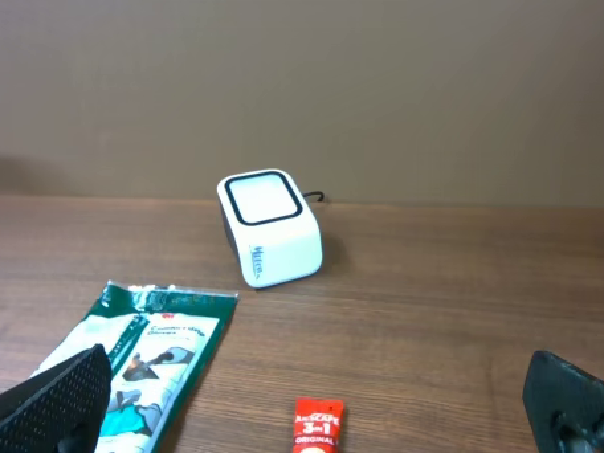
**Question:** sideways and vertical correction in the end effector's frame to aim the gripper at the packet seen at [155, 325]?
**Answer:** Shift 14.7 cm left and 17.9 cm down.

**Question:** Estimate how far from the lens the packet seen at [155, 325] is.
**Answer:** 38.4 cm from the camera.

